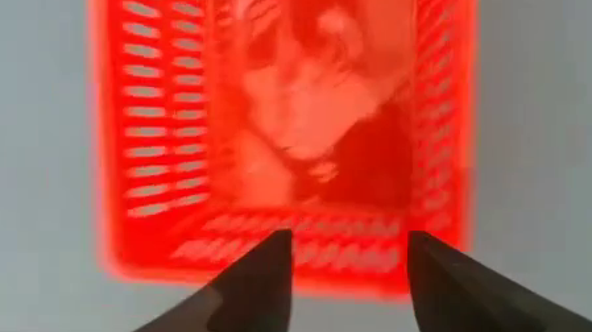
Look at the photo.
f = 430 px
How far off is point column 56, row 200 from whoever took this picture, in millimetres?

214mm

Say the depth of point column 521, row 13. Measure in millimetres.

162mm

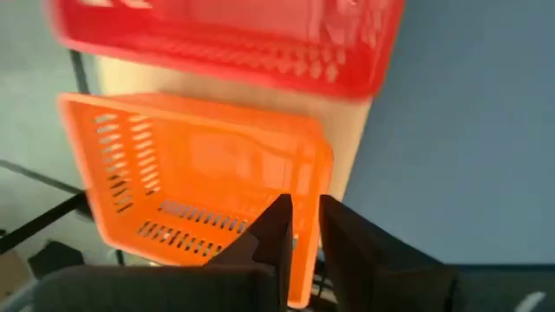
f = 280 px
How far off is point column 341, row 217 from whoever took this picture, in millimetres?

82mm

Say the depth of point column 214, row 192. Measure in millimetres.

231mm

